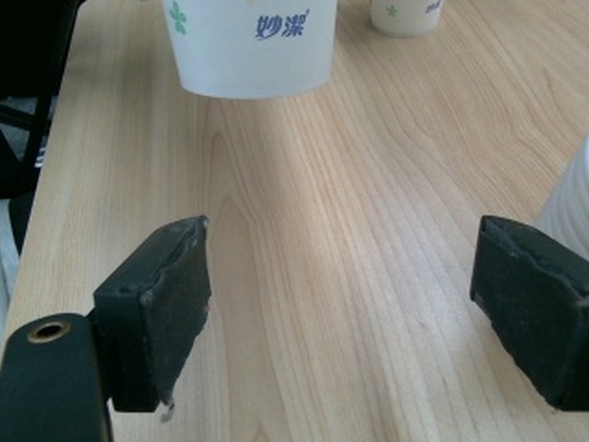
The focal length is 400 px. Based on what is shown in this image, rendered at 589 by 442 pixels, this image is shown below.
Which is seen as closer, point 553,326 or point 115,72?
point 553,326

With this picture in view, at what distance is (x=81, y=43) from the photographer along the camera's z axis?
0.369m

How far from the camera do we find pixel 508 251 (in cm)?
8.3

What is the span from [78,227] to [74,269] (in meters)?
0.030

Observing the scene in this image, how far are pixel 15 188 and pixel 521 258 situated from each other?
0.383 m

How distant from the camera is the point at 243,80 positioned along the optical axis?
0.404 ft

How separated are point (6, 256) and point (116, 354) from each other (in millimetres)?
264

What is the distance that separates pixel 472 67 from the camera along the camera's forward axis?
0.900 feet

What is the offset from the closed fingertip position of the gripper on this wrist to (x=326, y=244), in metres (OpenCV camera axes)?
(0.005, 0.006, 0.101)

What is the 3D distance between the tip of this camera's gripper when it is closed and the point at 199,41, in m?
0.073

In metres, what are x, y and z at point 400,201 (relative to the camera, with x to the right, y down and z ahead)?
(0.059, -0.011, 0.221)

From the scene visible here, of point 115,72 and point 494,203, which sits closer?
point 494,203

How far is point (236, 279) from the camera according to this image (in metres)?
0.209

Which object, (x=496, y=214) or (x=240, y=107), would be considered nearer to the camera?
(x=496, y=214)

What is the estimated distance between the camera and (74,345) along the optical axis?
62 millimetres

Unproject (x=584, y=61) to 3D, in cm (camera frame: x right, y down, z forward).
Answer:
(19.7, -10.8, 26.2)

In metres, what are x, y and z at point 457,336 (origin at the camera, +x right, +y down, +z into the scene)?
(0.073, 0.051, 0.176)

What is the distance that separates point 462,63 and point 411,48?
0.041 meters

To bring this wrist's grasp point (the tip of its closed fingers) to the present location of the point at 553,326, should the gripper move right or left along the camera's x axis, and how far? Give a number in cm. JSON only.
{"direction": "right", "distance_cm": 3.4}

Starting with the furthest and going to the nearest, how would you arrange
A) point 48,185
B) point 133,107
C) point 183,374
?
1. point 133,107
2. point 48,185
3. point 183,374

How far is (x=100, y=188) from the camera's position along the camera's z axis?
0.261 meters

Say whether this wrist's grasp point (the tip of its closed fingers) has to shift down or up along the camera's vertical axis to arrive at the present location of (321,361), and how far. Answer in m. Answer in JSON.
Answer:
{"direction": "down", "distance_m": 0.057}

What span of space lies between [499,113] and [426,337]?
0.511 ft

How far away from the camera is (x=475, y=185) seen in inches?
8.63

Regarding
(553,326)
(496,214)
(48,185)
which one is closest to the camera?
(553,326)

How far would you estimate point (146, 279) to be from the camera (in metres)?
0.070

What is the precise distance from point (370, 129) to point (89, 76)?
0.795 feet
